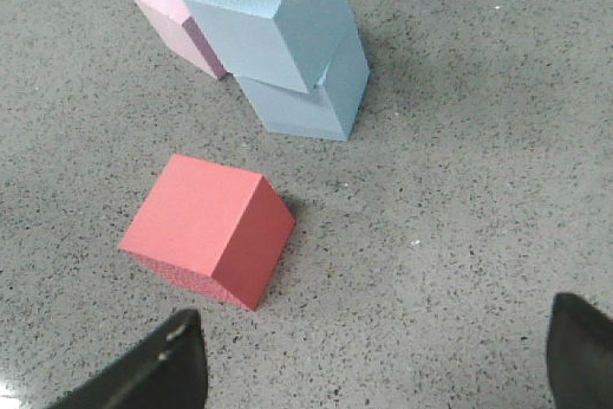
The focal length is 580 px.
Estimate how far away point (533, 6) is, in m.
0.42
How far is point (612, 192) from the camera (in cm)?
33.8
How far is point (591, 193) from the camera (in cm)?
34.0
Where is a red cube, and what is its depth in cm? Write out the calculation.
Location: (213, 226)
Endpoints: (146, 197), (279, 256)
Size in pixels = √((279 - 146)² + (256 - 197)²) = 145 px
Actual size ≈ 8.3 cm
Depth = focal length · actual size / size in pixels = 580 · 8.3 / 145 = 33.2 cm
